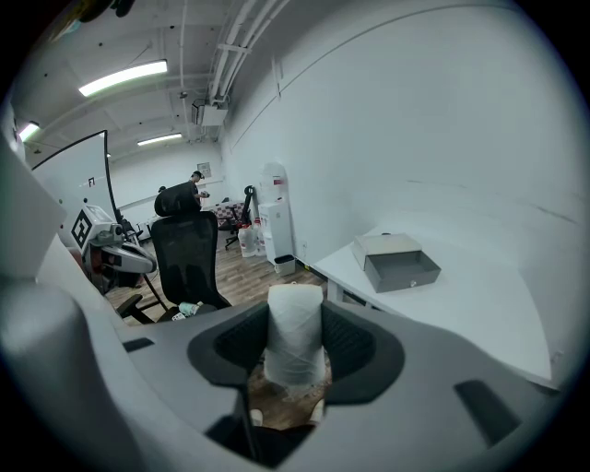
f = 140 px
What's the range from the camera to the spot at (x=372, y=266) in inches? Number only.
15.1
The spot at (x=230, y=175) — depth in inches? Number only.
135.0
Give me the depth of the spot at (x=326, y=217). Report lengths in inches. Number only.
46.3
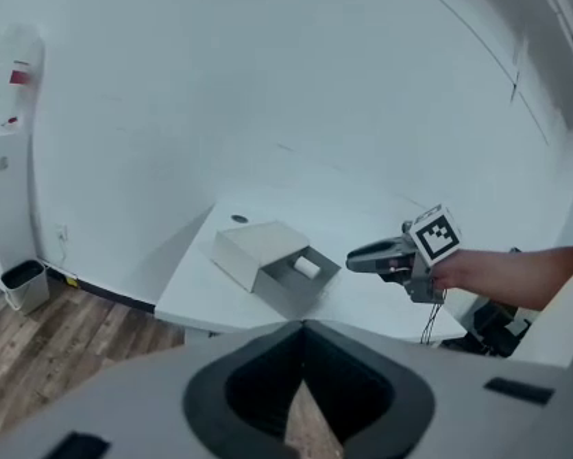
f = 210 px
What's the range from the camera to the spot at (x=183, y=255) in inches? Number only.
35.2
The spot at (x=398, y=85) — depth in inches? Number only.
27.3
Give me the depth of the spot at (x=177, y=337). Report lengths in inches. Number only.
37.4
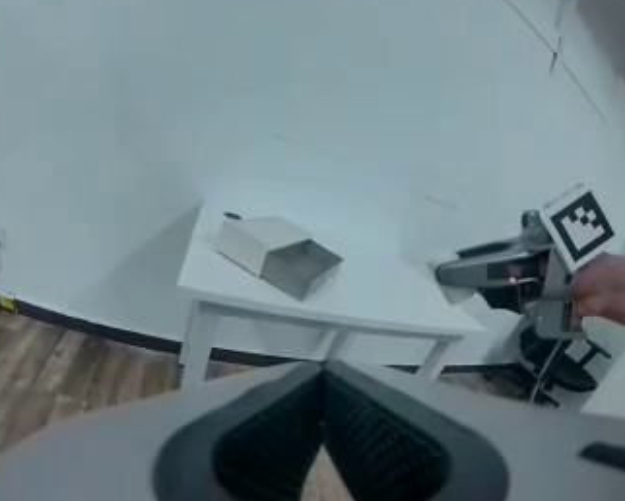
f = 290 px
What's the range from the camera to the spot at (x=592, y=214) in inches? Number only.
8.6
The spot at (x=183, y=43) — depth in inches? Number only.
30.3
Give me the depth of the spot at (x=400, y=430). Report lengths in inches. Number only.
2.8
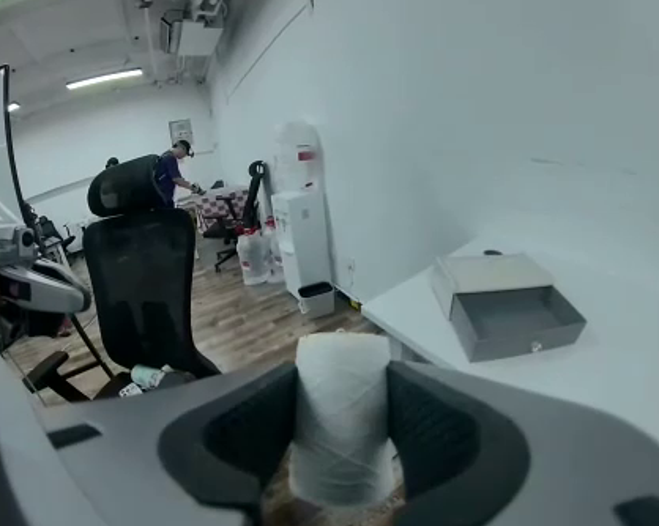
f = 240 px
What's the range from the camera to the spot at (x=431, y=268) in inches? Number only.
24.7
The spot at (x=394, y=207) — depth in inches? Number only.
42.5
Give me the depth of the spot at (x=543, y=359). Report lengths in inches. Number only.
11.8
